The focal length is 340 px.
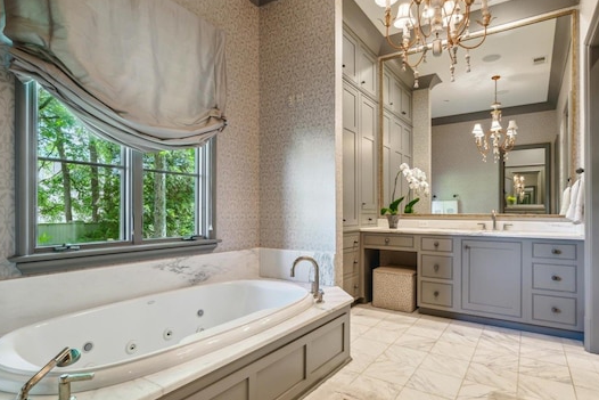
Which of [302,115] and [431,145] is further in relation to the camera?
[431,145]

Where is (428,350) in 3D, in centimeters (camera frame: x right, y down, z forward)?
(95, 109, 236)

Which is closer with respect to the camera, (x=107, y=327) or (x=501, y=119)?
(x=107, y=327)

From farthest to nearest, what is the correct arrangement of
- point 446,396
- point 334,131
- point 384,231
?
point 384,231
point 334,131
point 446,396

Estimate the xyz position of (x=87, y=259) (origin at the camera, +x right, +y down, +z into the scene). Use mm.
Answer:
(-1173, 331, 1952)

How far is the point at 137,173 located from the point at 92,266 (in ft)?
2.02

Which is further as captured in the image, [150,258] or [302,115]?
[302,115]

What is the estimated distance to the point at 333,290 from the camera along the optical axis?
7.97 ft

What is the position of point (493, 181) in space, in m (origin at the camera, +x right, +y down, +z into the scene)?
(1.91, -0.18, 3.17)

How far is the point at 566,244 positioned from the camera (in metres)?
2.46

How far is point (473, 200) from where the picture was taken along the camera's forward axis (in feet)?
10.8

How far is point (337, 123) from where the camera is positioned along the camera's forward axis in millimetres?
2769

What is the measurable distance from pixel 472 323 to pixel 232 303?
6.94 ft

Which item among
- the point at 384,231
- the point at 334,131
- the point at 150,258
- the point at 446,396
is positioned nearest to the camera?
the point at 446,396

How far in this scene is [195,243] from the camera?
2.52 meters

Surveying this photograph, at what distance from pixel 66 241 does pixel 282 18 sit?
7.95ft

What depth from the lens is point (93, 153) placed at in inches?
82.4

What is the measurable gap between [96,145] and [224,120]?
889 millimetres

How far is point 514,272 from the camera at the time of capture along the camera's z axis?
2.68 metres

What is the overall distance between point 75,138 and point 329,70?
6.07 ft

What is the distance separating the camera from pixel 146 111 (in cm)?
215

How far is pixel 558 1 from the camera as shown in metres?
2.83

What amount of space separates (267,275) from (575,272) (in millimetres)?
2474
